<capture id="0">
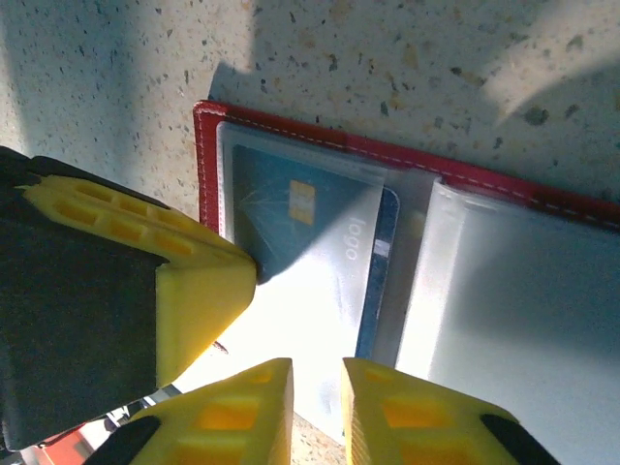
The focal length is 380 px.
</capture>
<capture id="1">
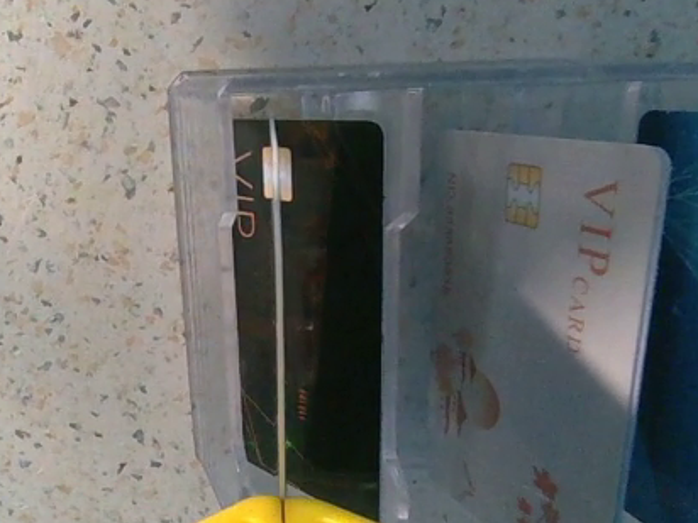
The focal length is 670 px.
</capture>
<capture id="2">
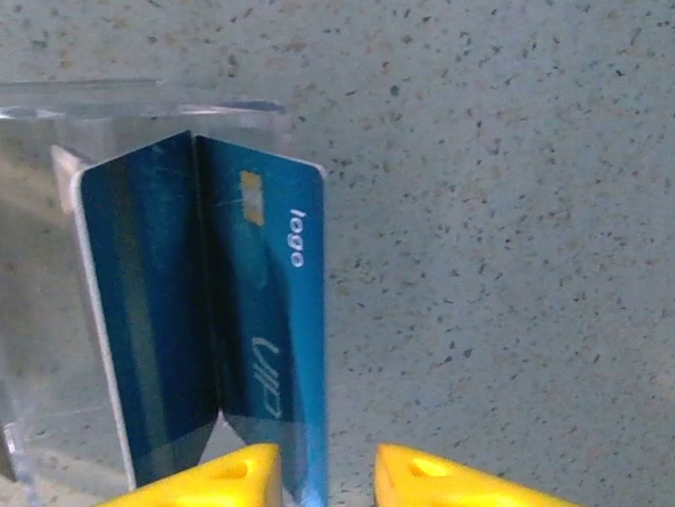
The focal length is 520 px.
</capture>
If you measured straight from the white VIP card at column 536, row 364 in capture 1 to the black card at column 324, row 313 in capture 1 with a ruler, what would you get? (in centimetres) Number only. 4.2
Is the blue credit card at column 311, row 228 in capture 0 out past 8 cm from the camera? Yes.
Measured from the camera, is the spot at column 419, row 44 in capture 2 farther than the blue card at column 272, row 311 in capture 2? Yes.
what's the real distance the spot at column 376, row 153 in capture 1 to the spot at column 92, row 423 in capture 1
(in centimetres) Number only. 11.8
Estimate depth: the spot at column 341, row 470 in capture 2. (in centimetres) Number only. 21.9
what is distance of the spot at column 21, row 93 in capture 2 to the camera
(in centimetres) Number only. 13.8
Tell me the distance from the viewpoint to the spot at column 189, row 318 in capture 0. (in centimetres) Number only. 9.4
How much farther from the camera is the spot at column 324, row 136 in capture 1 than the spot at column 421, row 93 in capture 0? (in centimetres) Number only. 4.7
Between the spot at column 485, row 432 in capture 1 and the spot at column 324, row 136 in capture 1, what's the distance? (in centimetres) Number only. 7.3
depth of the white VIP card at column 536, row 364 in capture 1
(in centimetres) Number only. 13.1
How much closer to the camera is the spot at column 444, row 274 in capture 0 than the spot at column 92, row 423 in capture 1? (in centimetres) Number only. 9.4
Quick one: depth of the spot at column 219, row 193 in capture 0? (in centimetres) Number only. 12.6
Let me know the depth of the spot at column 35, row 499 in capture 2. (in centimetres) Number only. 18.1
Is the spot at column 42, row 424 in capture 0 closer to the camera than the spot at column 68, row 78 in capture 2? Yes.
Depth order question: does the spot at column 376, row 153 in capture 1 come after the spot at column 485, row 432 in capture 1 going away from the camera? No.
